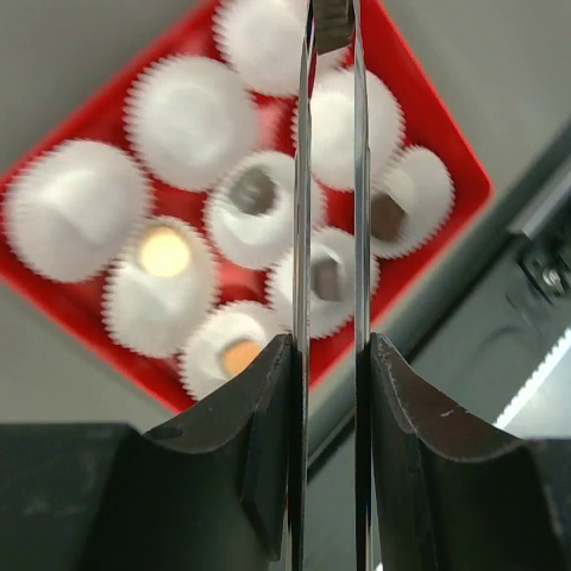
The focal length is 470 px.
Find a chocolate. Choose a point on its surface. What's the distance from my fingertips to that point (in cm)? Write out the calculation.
Where the fingertips would meet: pixel (330, 346), depth: about 14.9 cm
Chocolate: pixel (388, 217), depth: about 33.6 cm
Ahead = object depth - fingertip depth = 33.6 - 14.9 = 18.7 cm
Right of the fingertips: about 4.3 cm
Down from the fingertips: about -6.9 cm
Distance = sqrt(ahead^2 + right^2 + down^2) = sqrt(18.7^2 + 4.3^2 + (-6.9)^2) = 20.4 cm
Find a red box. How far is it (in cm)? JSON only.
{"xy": [71, 306], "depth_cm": 26.3}
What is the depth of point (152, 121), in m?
0.264
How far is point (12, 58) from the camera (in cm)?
25.2
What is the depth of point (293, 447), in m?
0.123
